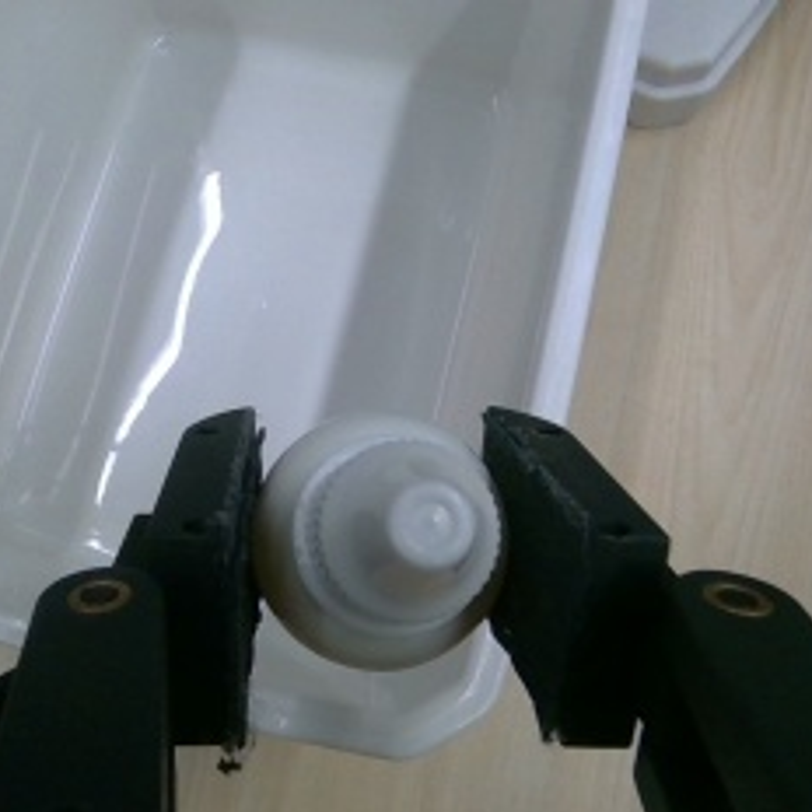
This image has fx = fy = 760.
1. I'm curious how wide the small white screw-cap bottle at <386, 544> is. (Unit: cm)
2.8cm
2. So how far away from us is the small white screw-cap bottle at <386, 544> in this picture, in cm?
8.0cm
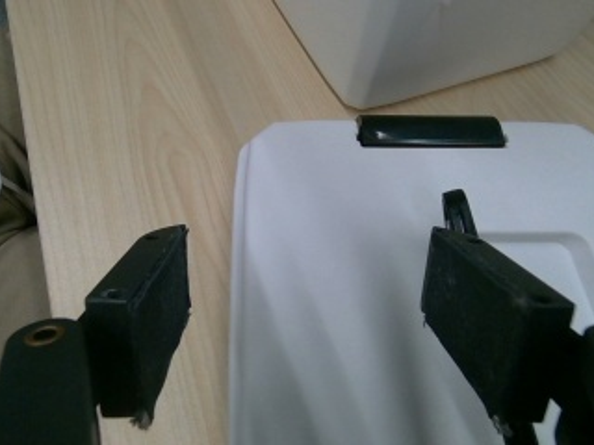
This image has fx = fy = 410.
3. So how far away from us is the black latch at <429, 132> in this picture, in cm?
18.1cm
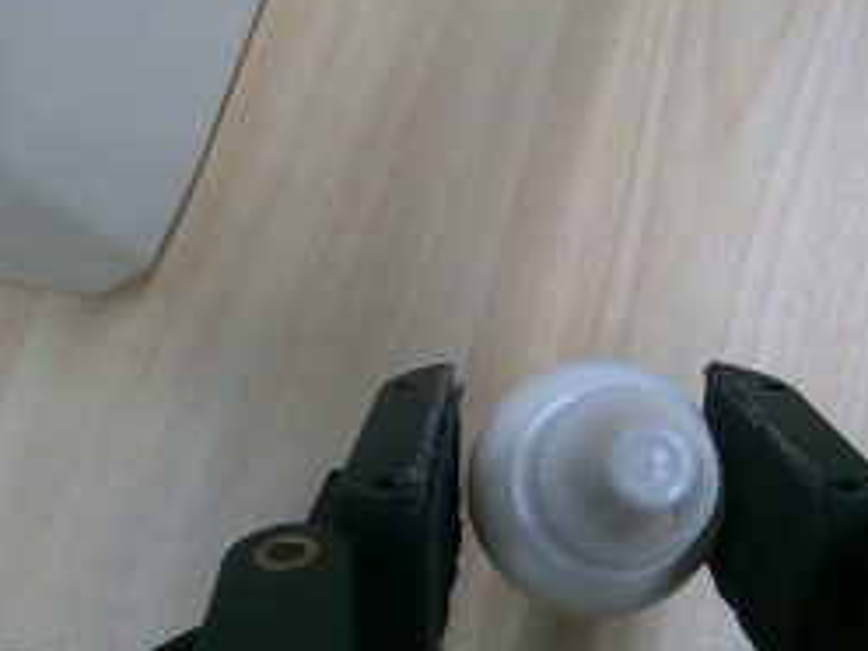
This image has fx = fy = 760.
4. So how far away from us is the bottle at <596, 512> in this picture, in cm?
8.2cm
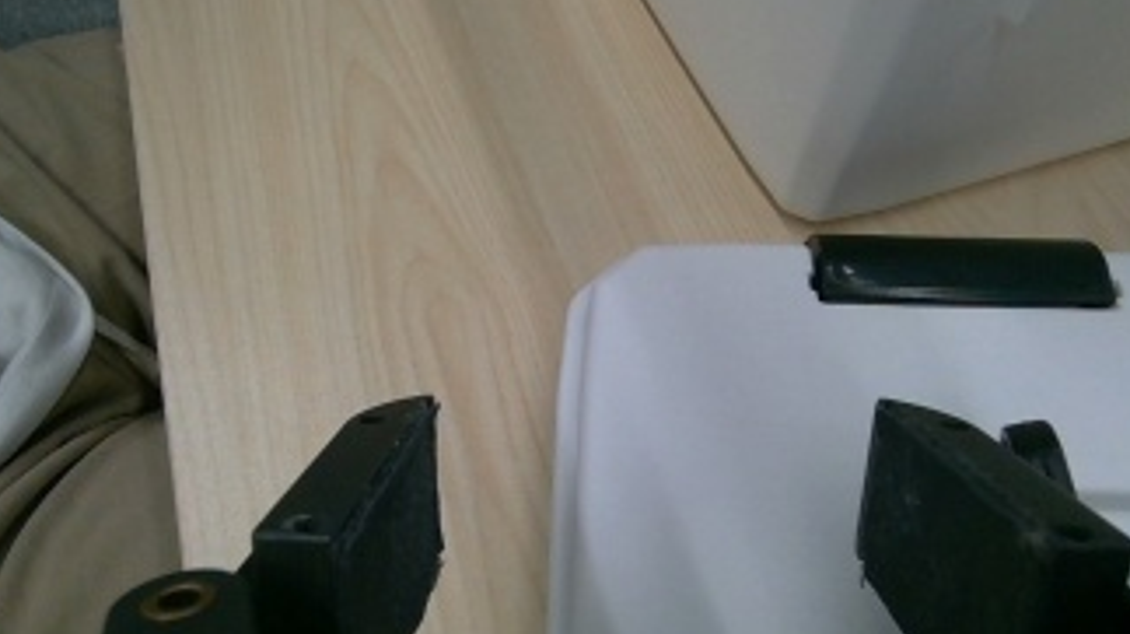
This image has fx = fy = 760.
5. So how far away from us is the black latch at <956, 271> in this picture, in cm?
16.7cm
